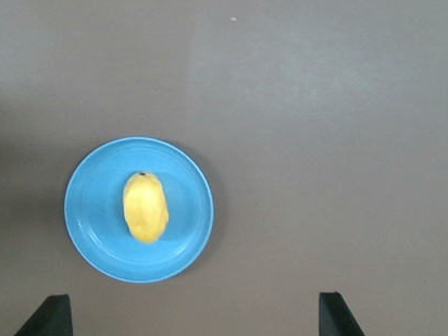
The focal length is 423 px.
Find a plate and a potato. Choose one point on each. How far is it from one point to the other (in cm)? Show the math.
Plate: at (187, 228), depth ≈ 57.6 cm
Potato: at (143, 206), depth ≈ 51.6 cm
Gap in the image plane ≈ 6.2 cm
Depth gap = 57.6 - 51.6 = 6.0 cm
Total distance = √(gap in the image plane² + depth gap²) = √(6.2² + 6.0²) = 8.6 cm
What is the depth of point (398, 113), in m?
0.57
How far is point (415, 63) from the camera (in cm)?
56.0
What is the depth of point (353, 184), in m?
0.58
